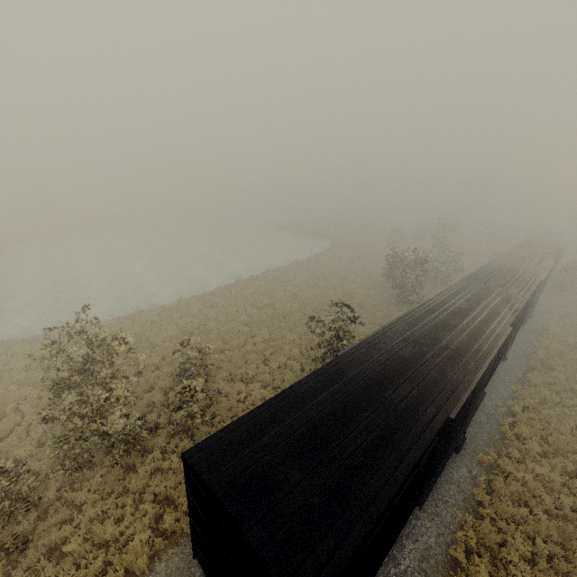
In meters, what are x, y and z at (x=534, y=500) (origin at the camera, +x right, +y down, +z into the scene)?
(9.00, 7.78, 10.57)

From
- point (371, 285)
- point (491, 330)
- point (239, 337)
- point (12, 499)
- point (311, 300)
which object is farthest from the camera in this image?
point (371, 285)

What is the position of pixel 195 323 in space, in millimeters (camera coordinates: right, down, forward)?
(-6823, 2538, 21094)

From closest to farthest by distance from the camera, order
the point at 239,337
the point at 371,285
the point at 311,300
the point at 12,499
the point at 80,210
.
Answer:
the point at 12,499, the point at 239,337, the point at 311,300, the point at 371,285, the point at 80,210

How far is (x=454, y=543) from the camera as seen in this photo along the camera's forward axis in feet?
30.2

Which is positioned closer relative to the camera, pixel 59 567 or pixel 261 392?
pixel 59 567

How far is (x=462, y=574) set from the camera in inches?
336

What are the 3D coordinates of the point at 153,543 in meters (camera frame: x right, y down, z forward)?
(-4.17, 7.88, 8.93)

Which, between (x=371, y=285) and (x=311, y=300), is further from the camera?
(x=371, y=285)

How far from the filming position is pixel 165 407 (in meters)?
13.5

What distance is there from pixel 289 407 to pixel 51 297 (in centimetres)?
2797

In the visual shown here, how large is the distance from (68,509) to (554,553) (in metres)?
15.8

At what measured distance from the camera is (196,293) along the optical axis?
27.8m

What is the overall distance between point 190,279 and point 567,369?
105 feet

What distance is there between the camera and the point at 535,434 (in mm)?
13508

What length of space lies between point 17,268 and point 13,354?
66.8ft

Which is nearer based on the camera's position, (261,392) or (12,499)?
(12,499)

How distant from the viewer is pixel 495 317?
42.3 ft

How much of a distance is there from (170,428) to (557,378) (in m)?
22.1
